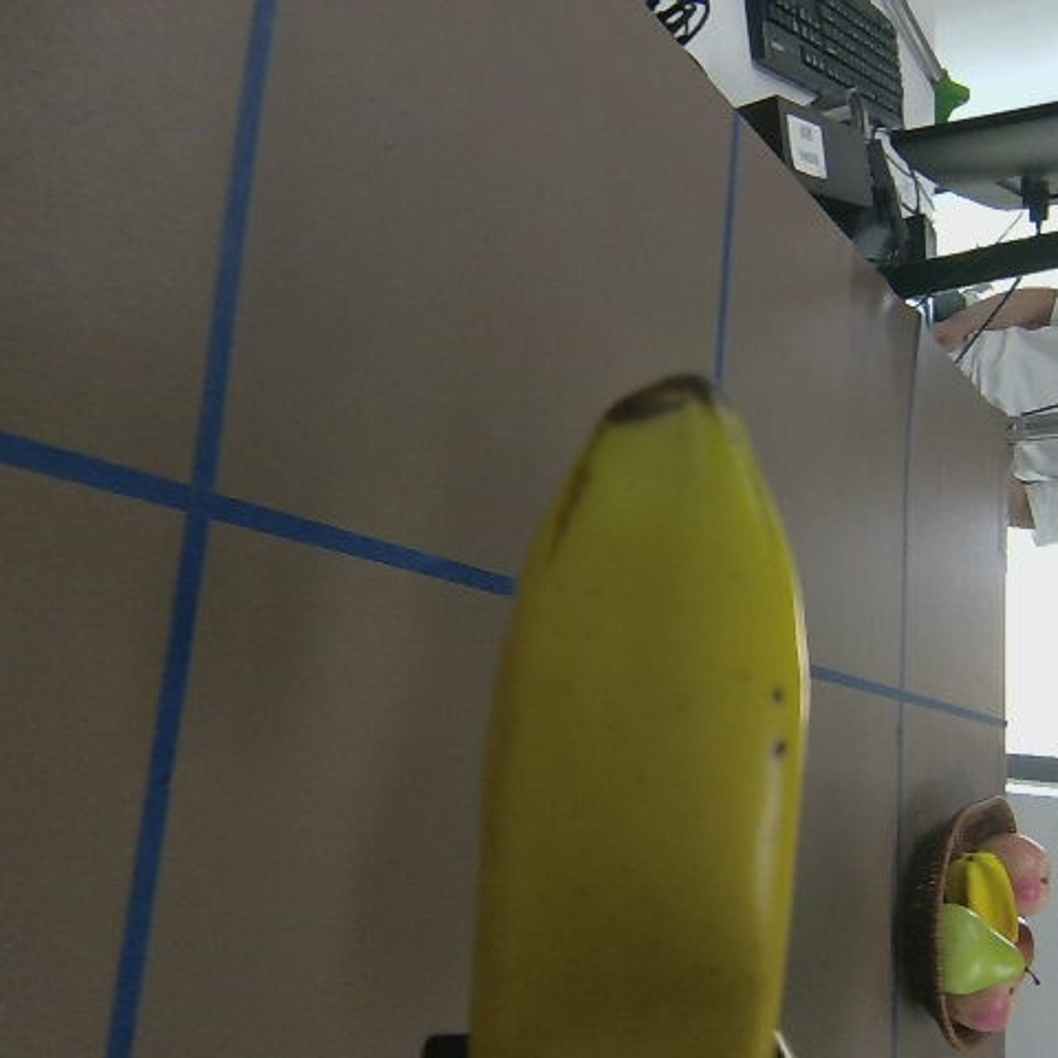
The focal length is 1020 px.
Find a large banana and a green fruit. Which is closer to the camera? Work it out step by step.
Large banana: at (644, 765), depth ≈ 10.1 cm
Green fruit: at (977, 957), depth ≈ 92.0 cm
Comparison: 10.1 < 92.0
Closer to the camera: large banana
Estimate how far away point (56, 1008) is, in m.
0.34
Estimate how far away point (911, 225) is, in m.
1.27
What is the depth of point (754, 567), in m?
0.11
